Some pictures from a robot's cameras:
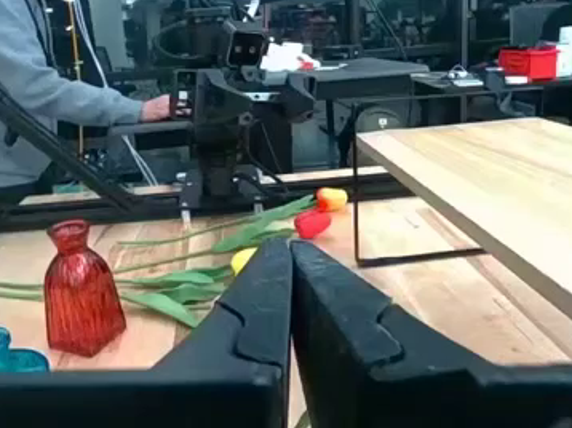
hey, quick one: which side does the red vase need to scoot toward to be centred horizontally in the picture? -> Right
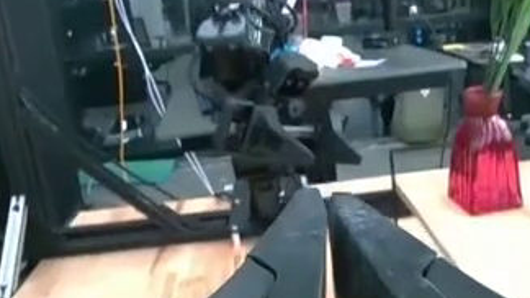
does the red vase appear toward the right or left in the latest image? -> Right
